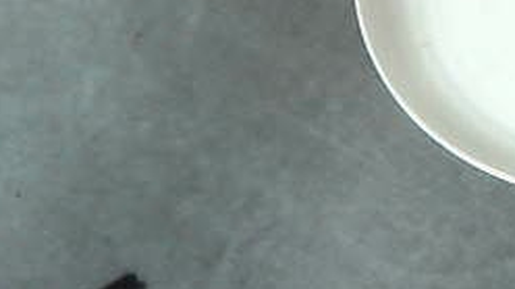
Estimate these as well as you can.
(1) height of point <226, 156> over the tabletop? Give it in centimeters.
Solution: 0.0 centimetres
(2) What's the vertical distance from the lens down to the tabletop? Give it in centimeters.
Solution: 33.0 centimetres
